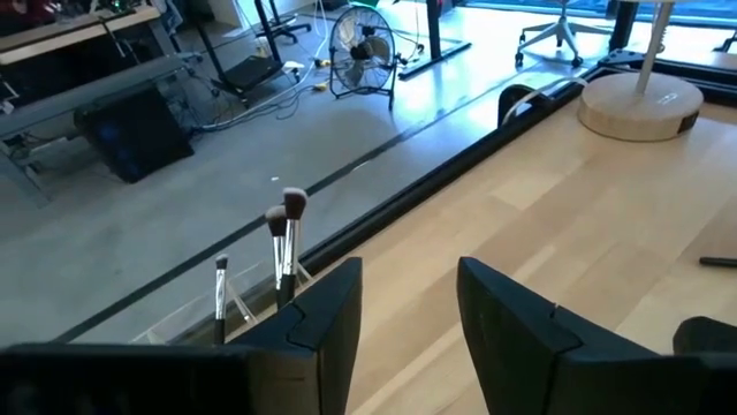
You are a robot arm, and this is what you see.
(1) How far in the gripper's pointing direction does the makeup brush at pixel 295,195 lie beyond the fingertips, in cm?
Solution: 19.6 cm
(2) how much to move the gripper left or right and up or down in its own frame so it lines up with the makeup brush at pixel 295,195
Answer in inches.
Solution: left by 2.9 in, down by 1.5 in
